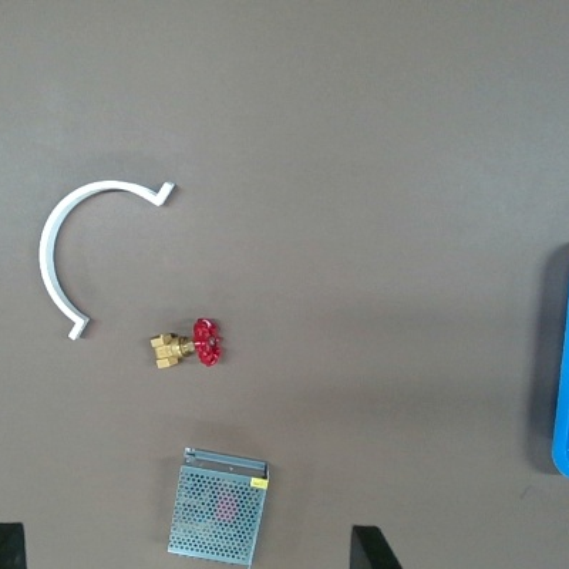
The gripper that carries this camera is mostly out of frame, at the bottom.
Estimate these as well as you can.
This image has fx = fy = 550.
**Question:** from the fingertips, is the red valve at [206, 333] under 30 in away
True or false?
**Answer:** True

